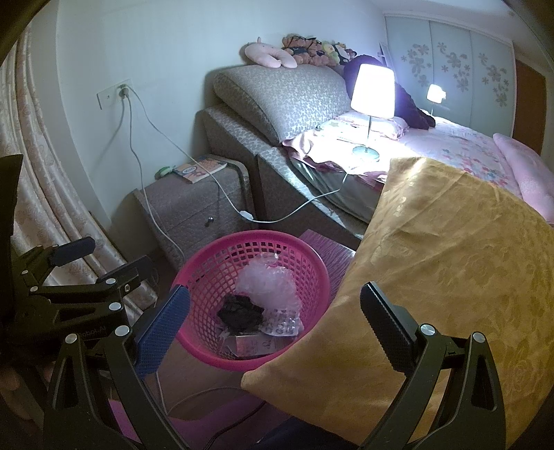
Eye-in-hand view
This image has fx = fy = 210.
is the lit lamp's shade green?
no, it's white
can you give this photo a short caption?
robot gripper in a cluttered bedroom
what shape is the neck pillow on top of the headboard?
it's curved like a u.
What's the distance from my viewpoint to the dark crumpled wad at (x=239, y=313)? Use millimetres.
around 303 millimeters
